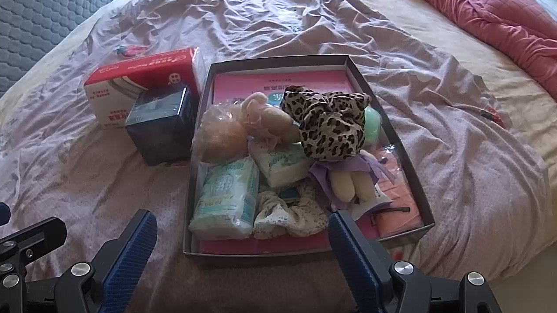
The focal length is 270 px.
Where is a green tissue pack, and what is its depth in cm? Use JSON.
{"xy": [226, 201], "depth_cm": 22.6}
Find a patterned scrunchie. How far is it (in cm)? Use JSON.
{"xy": [290, 218], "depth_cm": 20.6}
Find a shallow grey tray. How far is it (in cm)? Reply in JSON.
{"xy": [413, 182], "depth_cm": 23.3}
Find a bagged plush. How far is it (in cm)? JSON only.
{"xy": [220, 135], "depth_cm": 26.2}
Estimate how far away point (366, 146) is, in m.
0.264
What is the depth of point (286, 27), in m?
0.567
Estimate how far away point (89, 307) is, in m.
0.060
